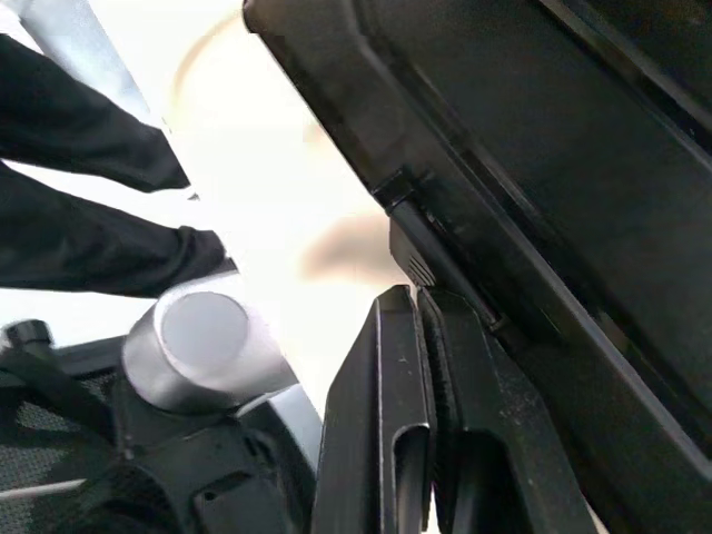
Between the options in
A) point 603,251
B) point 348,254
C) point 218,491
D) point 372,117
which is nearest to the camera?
point 603,251

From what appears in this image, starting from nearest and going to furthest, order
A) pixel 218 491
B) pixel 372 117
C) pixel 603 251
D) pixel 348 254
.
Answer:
1. pixel 603 251
2. pixel 372 117
3. pixel 348 254
4. pixel 218 491

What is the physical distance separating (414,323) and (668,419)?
0.04 metres

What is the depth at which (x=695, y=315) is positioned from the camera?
68mm

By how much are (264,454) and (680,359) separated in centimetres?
27.7

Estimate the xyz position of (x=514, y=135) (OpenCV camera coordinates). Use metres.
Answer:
(0.031, -0.025, 0.083)

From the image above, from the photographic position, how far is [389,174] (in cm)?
9.9

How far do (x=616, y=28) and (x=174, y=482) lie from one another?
0.28 metres

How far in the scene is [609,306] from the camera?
0.239 ft

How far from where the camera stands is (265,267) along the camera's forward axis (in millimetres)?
156

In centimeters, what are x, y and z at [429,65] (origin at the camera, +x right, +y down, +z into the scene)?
(1.7, -4.2, 9.2)

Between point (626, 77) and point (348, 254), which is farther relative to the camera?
point (348, 254)

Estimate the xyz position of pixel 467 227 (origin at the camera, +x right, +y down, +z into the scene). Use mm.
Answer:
(23, -8, 88)

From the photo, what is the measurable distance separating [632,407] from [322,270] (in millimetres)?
95

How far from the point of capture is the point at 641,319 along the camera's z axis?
70mm

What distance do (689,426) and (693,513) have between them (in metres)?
0.01

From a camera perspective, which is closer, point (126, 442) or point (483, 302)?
point (483, 302)

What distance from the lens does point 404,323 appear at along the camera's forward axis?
7.7 centimetres

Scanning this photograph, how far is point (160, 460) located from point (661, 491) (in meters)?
0.26

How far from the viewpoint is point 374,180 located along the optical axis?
102 mm

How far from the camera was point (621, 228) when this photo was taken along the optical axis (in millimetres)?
74

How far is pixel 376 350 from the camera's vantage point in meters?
0.07

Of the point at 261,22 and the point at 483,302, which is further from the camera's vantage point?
the point at 261,22
